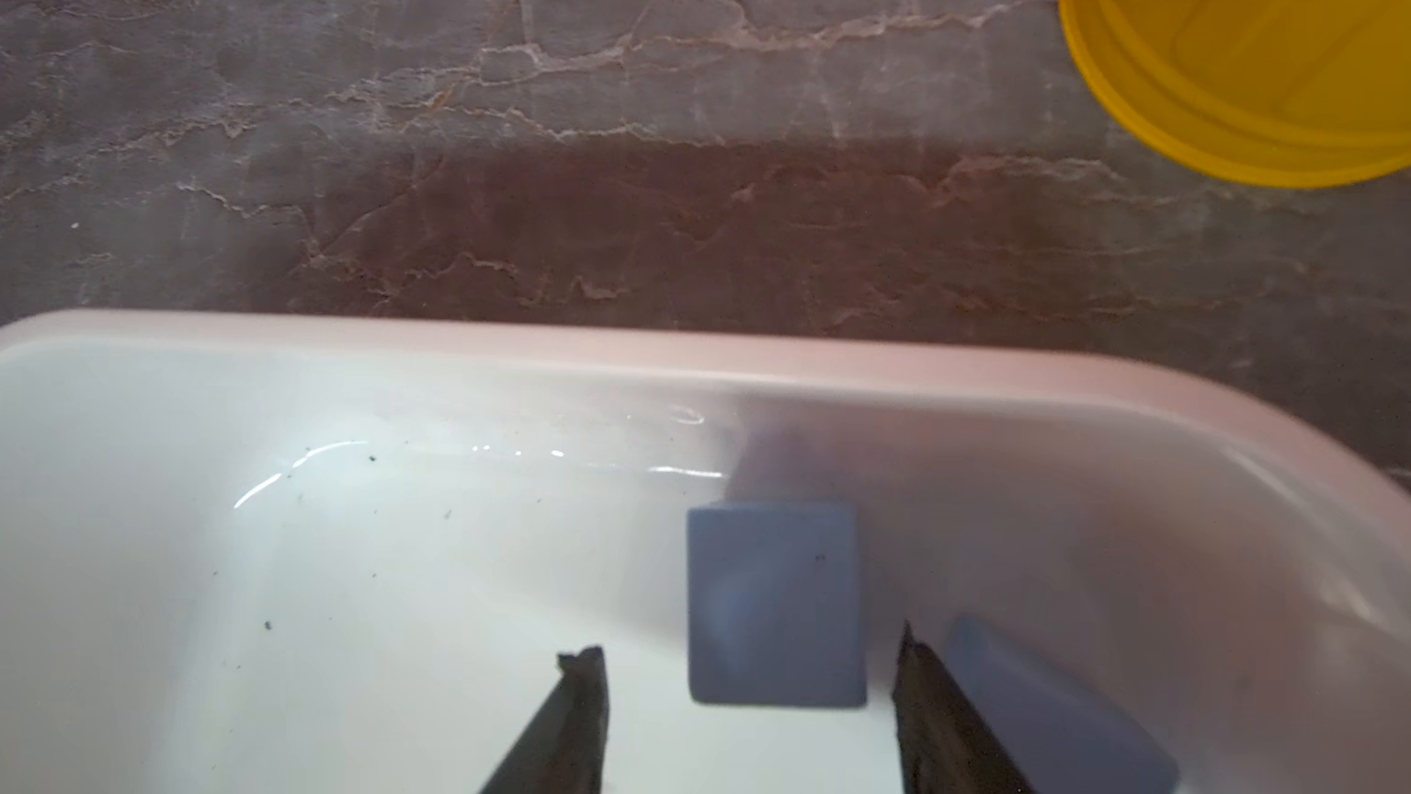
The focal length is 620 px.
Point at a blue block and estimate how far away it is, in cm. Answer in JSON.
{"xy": [771, 553], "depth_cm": 10.5}
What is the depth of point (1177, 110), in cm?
12.6
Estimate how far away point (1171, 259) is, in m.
0.13
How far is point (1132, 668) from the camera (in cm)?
12.0
